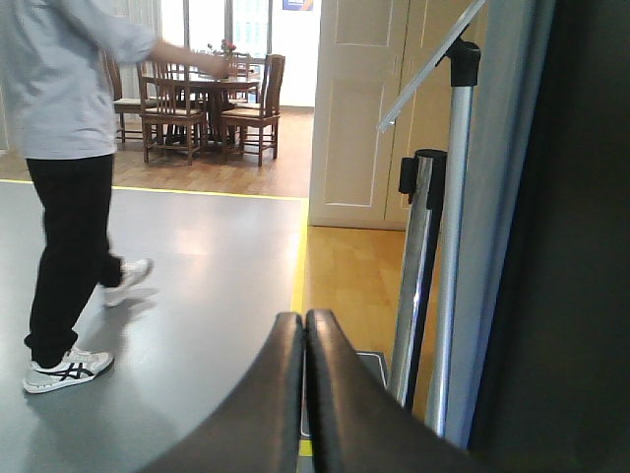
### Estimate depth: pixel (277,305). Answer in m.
Its depth is about 1.89 m.

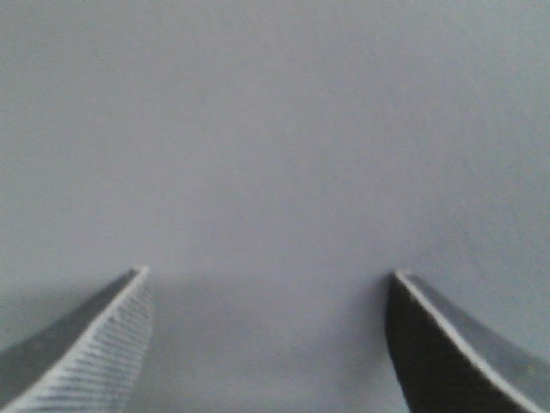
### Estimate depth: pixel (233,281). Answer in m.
Its depth is about 0.13 m.

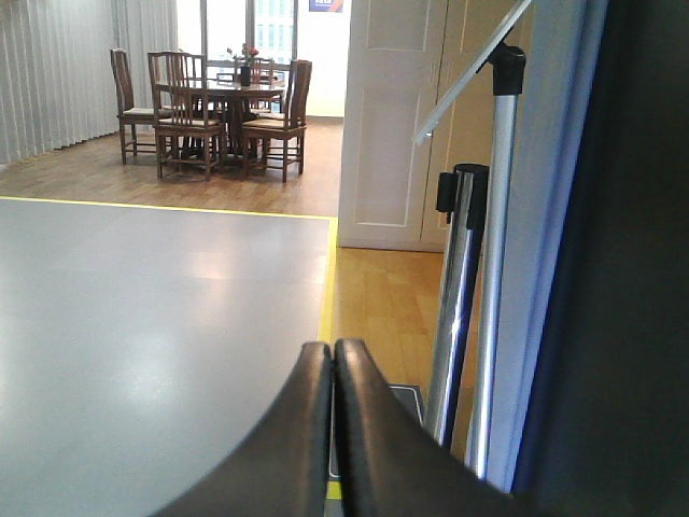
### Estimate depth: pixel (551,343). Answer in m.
Its depth is about 1.01 m.

